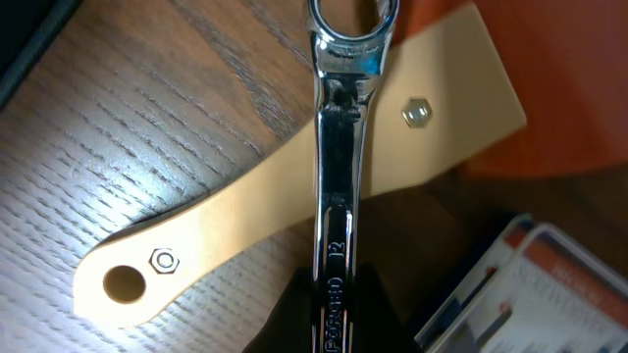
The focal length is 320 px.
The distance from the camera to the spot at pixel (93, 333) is 10.4 cm.
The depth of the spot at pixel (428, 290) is 10.7 cm.
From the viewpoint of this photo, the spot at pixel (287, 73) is 9.2 cm away.
